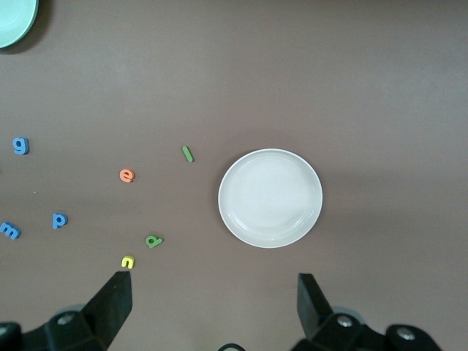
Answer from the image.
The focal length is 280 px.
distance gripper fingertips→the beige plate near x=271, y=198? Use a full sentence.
Right now, the beige plate near x=271, y=198 is 16.0 in from the gripper tips.

